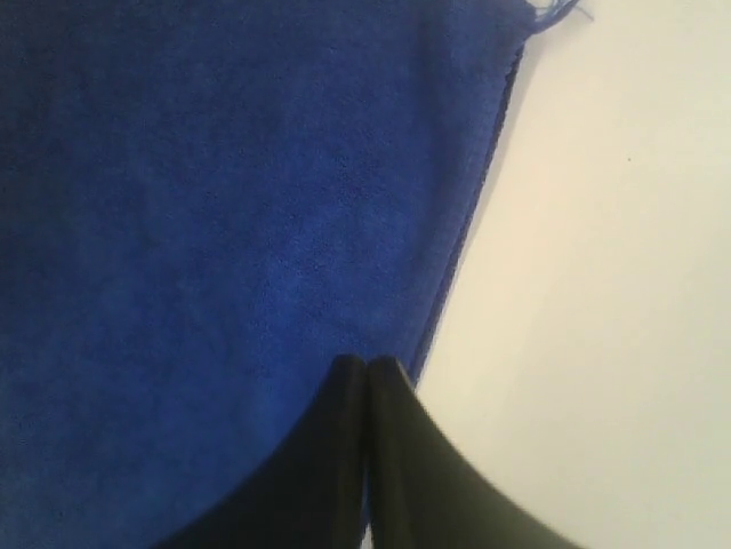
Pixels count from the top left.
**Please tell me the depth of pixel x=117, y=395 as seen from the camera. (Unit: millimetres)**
Pixel x=117, y=395 sits about 207 millimetres away.

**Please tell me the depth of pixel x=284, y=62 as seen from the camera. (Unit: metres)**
About 0.214 metres from the camera.

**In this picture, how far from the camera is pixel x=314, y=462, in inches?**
Depth: 3.0 inches.

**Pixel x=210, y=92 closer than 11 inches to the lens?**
yes

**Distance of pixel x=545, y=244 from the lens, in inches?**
Looks like 8.3 inches.

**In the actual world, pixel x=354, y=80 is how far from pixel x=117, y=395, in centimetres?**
Somewhere around 14.6 centimetres.

